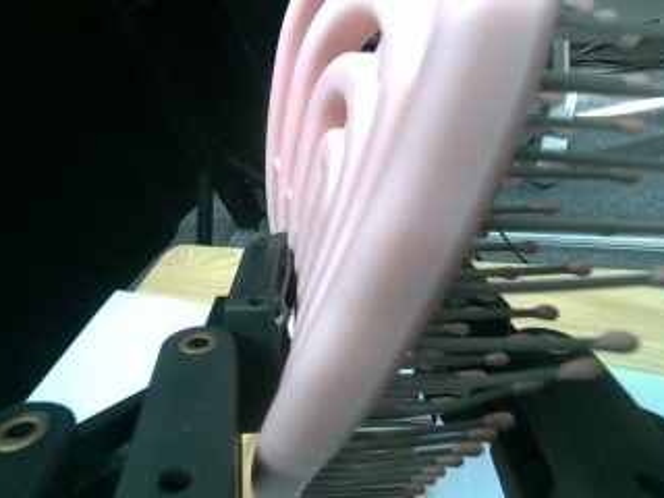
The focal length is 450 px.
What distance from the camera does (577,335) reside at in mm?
329

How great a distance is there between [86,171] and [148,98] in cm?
29.4

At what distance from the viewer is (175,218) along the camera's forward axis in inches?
54.71

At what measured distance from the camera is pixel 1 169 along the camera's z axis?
94.4cm

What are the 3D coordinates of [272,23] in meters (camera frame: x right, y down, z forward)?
(-0.161, -0.606, 1.201)

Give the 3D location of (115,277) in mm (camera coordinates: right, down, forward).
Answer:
(-601, 77, 1207)

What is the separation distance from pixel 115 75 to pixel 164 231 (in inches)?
18.03

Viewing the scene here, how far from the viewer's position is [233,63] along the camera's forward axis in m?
1.265

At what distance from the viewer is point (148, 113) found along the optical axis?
1264 mm

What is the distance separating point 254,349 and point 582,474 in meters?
0.049

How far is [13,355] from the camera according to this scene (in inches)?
38.59

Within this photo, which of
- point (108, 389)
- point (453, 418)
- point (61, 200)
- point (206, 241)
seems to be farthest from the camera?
point (206, 241)

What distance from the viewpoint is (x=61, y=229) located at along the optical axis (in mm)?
1066

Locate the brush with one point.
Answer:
[382, 208]

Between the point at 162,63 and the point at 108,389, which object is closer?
the point at 108,389

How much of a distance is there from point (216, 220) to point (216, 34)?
598 mm

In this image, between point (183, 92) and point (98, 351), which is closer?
point (98, 351)

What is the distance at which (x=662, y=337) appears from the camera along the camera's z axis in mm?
309
